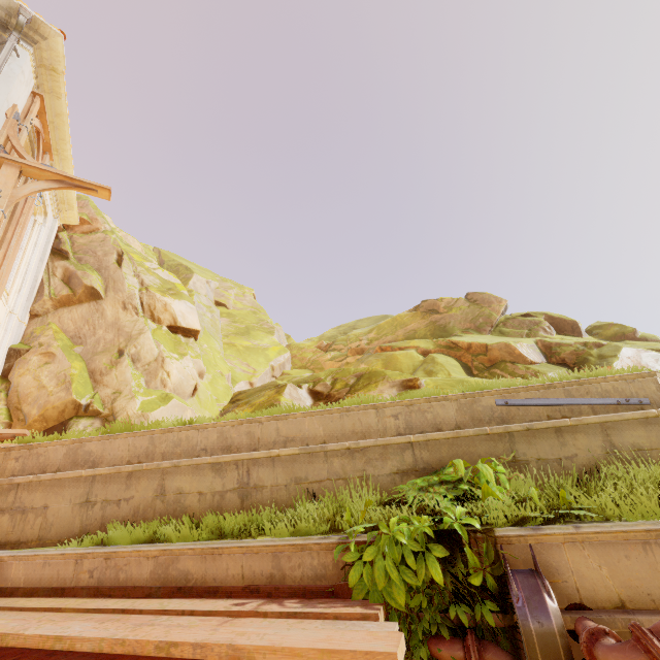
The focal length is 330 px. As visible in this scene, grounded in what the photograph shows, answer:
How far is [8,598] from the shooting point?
4.05 m

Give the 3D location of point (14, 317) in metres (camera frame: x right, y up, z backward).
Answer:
(-8.68, 0.36, -9.09)

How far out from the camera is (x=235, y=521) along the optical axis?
4582 millimetres

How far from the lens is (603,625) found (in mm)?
2416

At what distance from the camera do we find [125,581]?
12.6ft

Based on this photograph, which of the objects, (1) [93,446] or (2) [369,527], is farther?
(1) [93,446]

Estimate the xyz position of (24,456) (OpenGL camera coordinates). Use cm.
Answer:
(-529, -219, -571)

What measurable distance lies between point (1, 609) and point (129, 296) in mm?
8426

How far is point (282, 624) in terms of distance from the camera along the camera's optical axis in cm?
265

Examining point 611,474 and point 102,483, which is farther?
point 102,483

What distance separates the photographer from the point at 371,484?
4715mm

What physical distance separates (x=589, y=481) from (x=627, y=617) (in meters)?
2.23

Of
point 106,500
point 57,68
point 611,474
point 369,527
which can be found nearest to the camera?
point 369,527

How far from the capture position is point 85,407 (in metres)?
8.30

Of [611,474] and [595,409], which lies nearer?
[611,474]

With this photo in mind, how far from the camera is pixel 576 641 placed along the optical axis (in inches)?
98.0

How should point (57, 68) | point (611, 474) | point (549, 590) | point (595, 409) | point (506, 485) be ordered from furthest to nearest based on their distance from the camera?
point (57, 68), point (595, 409), point (611, 474), point (506, 485), point (549, 590)

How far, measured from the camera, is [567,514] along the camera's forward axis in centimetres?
326

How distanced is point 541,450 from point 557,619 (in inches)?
102

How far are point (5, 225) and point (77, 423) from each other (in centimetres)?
501

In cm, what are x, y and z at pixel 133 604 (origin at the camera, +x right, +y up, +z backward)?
(-201, -281, -338)

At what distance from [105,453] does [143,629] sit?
3576 mm

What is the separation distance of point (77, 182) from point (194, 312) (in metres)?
5.47
